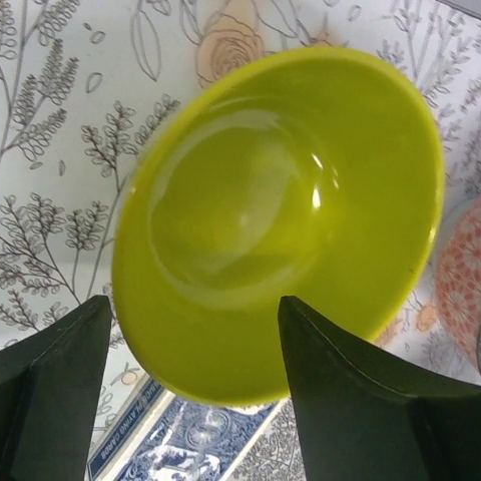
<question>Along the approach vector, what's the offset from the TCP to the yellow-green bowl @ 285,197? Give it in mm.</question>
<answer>39 millimetres</answer>
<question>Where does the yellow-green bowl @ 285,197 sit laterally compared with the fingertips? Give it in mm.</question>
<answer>right: 34 millimetres</answer>
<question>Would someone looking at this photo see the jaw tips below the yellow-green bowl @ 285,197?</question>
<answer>yes</answer>
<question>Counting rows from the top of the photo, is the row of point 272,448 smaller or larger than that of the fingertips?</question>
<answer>larger</answer>
